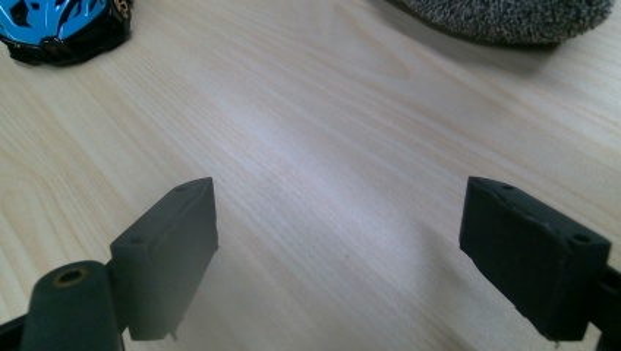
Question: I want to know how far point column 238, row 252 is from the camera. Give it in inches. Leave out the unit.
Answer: 4.8

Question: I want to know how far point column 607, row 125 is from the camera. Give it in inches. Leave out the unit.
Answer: 5.4

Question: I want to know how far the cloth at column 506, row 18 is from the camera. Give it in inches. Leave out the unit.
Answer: 5.4

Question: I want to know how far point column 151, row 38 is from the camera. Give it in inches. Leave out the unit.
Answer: 7.2

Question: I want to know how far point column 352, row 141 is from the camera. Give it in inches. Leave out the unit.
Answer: 5.5

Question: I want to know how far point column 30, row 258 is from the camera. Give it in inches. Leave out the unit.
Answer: 5.0

